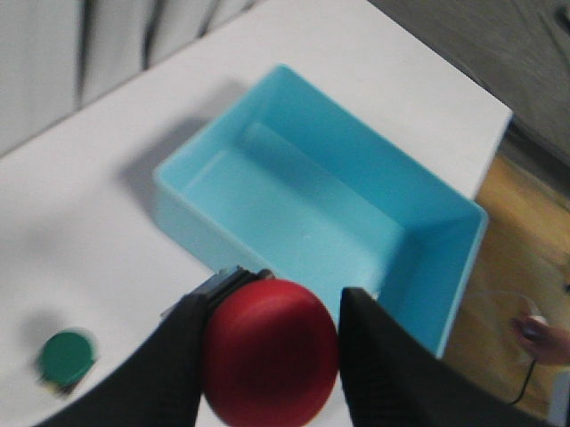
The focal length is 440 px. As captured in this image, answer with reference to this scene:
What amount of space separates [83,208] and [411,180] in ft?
1.245

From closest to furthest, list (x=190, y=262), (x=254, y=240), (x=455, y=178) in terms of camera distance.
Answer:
(x=190, y=262) → (x=254, y=240) → (x=455, y=178)

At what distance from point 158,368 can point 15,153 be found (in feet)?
1.535

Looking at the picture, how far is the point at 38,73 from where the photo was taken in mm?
385

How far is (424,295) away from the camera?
1.653 feet

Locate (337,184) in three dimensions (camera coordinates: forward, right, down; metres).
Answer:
(0.597, 0.071, -0.013)

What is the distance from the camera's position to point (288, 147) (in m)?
0.598

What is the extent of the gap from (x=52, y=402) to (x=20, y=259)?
0.437ft

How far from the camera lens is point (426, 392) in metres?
0.067

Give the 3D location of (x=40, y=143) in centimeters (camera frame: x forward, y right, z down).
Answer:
(47.2, -26.3, -5.4)

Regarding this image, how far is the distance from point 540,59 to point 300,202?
0.830 metres

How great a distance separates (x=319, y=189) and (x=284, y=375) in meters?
0.487

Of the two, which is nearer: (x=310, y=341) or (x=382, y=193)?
(x=310, y=341)

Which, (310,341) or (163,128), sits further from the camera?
(163,128)

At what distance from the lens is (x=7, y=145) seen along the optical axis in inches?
17.29

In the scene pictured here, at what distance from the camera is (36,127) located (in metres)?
0.458

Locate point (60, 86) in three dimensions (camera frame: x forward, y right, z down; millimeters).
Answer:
(432, -221, -105)

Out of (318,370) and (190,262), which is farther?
(190,262)

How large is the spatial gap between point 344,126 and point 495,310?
138.8 cm

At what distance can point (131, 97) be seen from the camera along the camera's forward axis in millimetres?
546

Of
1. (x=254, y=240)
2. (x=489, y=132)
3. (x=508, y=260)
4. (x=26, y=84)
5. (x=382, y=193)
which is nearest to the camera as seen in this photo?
(x=26, y=84)

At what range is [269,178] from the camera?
0.562m

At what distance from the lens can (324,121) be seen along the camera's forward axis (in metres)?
0.556
